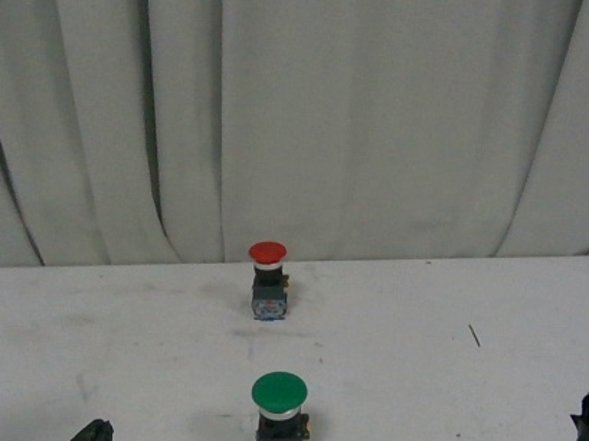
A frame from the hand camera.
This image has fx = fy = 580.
Estimate the green-capped button at pixel [278, 391]'s real width, not how big it looks in the image.
=> Around 0.036 m
camera to the red-capped button at pixel [268, 251] distance pls
=> Around 0.578 m
